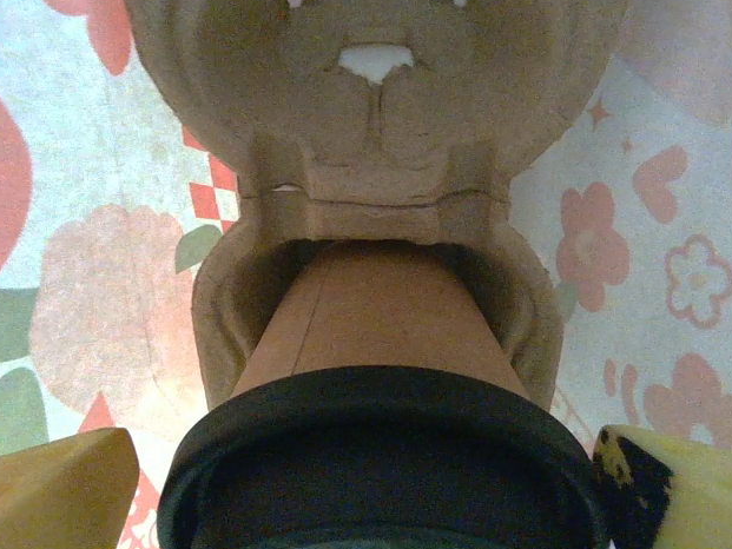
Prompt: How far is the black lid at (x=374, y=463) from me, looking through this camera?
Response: 0.072 meters

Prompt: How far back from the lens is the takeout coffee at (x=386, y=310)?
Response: 0.106 meters

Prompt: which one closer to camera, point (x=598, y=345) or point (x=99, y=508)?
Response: Point (x=99, y=508)

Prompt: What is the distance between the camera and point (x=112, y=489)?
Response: 0.084 meters

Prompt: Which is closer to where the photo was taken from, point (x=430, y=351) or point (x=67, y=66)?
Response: Point (x=430, y=351)

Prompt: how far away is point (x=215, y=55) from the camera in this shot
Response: 0.113 meters

